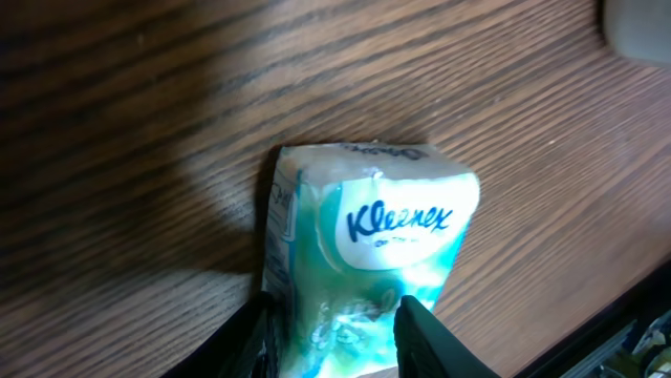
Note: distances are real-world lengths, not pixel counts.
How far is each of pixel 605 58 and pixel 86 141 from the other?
0.166m

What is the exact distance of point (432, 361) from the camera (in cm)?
6.3

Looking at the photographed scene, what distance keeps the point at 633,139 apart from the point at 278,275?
0.189 m

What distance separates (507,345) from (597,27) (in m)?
0.217

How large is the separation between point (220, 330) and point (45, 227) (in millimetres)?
43

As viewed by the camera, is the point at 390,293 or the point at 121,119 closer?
the point at 121,119

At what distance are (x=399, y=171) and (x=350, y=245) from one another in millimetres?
21

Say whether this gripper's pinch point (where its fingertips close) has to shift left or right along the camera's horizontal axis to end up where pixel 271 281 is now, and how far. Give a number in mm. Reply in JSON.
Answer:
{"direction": "left", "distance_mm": 17}

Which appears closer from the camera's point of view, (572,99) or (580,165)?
(572,99)

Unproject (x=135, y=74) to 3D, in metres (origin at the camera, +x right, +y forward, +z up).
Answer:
(-0.039, 0.065, 0.022)

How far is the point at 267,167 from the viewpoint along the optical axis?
0.088 m

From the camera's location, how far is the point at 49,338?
0.085m

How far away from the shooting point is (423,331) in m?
0.071

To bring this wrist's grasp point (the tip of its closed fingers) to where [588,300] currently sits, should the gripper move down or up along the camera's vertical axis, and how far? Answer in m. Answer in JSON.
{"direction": "down", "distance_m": 0.058}

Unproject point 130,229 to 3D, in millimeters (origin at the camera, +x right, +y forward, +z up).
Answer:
(-49, 80, -9)

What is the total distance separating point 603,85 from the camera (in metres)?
0.135

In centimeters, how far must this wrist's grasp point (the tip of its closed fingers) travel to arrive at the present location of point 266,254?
2.4

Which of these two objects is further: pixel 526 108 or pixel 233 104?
pixel 526 108

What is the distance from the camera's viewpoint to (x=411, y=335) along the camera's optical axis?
0.078 metres

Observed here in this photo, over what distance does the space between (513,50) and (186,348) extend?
13.8cm

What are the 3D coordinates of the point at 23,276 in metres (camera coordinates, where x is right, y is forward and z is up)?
(-0.069, 0.075, -0.019)

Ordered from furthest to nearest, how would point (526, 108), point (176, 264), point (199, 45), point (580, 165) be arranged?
1. point (580, 165)
2. point (526, 108)
3. point (176, 264)
4. point (199, 45)

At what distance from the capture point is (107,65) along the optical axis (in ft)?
0.204

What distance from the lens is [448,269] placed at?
0.100 meters

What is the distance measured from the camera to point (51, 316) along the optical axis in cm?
8.2

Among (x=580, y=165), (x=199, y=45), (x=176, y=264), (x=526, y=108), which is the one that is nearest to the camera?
(x=199, y=45)

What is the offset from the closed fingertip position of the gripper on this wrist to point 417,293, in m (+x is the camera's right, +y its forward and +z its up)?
(0.024, 0.002, 0.004)
